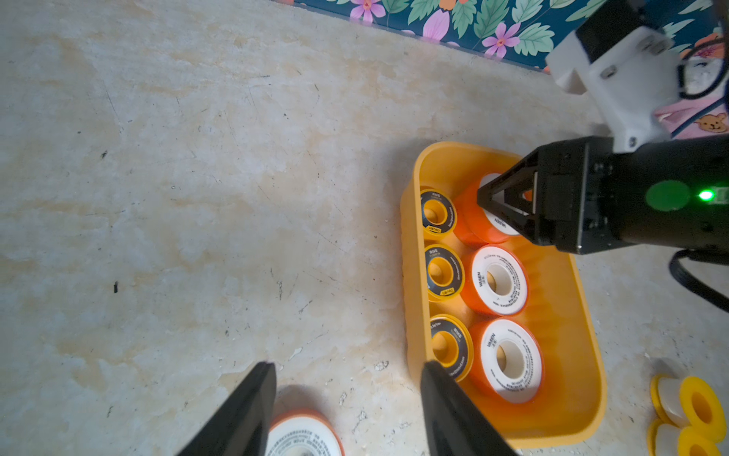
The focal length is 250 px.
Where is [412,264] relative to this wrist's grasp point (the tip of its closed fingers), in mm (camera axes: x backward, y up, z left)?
(-140, 19, -54)

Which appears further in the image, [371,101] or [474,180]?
[371,101]

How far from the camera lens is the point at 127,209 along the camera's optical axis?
0.786 feet

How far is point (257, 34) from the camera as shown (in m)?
0.348

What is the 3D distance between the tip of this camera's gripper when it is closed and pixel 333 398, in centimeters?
15.9

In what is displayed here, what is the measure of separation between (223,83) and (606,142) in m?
0.367

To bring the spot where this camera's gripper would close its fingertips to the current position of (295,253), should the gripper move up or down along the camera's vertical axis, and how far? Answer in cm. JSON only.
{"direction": "up", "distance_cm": 2.7}

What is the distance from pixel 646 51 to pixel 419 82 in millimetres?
270

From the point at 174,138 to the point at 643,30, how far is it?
379 millimetres

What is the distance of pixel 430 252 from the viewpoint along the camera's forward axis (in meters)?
0.268

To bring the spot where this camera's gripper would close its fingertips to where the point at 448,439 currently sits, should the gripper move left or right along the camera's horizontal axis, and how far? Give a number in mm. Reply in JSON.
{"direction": "right", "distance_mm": 27}

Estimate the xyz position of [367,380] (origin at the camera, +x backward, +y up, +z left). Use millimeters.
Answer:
(-235, -131, -13)

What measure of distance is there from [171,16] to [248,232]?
0.976 feet

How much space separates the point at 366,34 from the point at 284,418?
46.6cm

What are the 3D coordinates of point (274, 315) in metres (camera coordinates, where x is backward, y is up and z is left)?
(-0.236, -0.075, 0.073)

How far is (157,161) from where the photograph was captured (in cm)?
26.1

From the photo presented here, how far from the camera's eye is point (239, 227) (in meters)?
0.256

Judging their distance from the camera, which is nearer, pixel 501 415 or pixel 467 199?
pixel 501 415

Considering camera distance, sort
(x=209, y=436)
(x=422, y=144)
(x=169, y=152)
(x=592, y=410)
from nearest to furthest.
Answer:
(x=209, y=436), (x=592, y=410), (x=169, y=152), (x=422, y=144)

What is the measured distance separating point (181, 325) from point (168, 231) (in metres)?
0.083

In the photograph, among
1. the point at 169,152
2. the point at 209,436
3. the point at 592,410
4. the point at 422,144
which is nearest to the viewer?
the point at 209,436

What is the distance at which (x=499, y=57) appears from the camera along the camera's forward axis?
454mm

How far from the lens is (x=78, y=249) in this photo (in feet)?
0.724

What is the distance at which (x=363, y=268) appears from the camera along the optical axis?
269 millimetres

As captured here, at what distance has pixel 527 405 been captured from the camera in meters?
0.227

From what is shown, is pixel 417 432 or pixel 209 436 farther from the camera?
pixel 417 432

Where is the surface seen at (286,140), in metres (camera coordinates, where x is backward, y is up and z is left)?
(-0.300, 0.097, 0.079)
